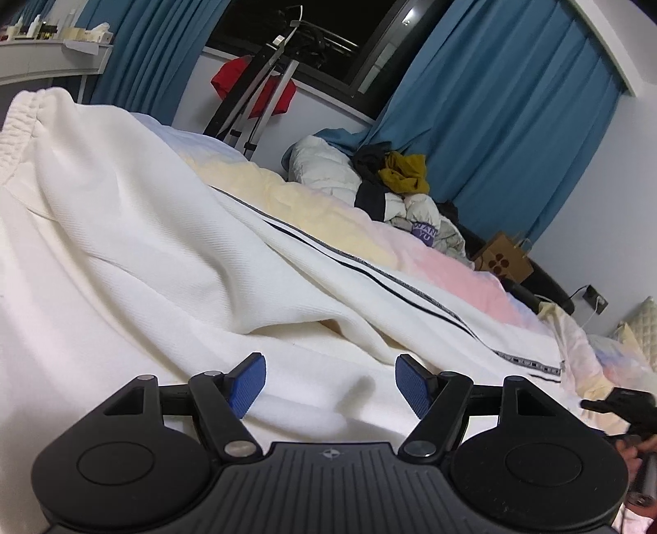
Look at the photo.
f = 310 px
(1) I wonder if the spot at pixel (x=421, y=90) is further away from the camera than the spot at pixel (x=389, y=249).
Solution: Yes
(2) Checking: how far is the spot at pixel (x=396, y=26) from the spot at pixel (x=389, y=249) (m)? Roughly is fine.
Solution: 1.6 m
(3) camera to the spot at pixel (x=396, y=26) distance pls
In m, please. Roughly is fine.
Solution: 1.3 m
